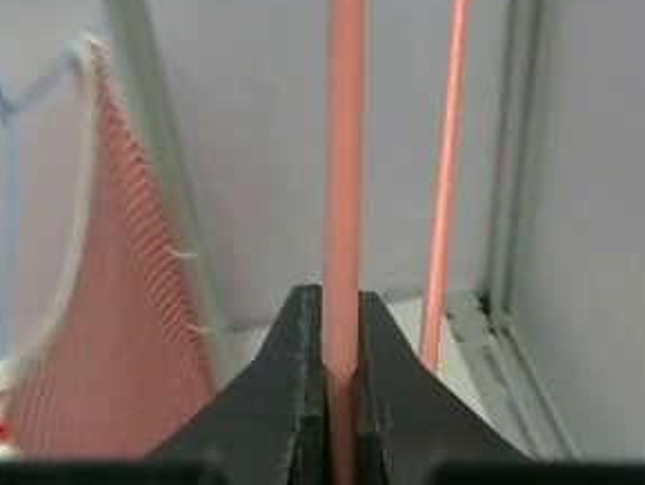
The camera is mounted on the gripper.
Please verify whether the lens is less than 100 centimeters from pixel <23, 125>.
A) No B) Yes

B

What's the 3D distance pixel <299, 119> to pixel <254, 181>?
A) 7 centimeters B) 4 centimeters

A

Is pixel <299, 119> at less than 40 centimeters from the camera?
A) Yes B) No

B

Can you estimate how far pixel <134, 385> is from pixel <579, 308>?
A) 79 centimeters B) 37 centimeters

B

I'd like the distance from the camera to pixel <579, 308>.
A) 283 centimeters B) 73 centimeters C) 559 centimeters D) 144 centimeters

B

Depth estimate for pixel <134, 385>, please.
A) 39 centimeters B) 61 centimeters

B

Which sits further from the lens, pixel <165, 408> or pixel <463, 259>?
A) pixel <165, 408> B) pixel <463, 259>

B

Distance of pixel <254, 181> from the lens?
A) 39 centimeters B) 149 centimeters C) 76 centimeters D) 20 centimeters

C

